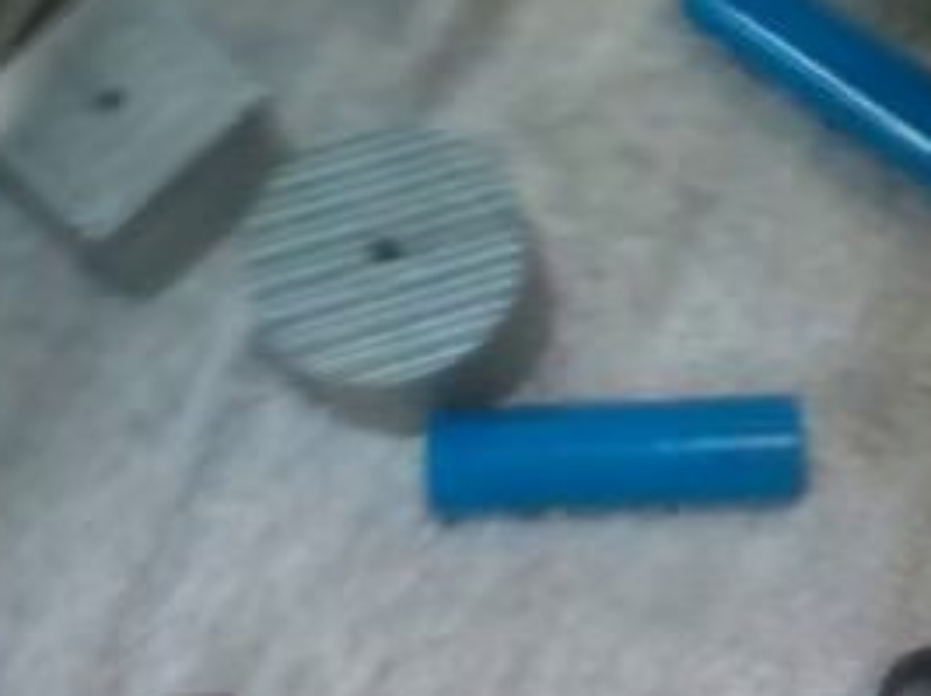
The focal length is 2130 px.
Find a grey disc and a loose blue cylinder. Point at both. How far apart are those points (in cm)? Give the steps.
Grey disc: at (393, 274), depth ≈ 36.1 cm
Loose blue cylinder: at (617, 456), depth ≈ 35.8 cm
Difference across the image ≈ 4.9 cm
Depth difference = 36.1 - 35.8 = 0.3 cm
Straight-line distance = √(difference across the image² + depth difference²) = √(4.9² + 0.3²) = 4.9 cm
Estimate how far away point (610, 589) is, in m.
0.36
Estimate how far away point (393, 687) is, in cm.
36.0
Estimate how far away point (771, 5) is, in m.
0.39
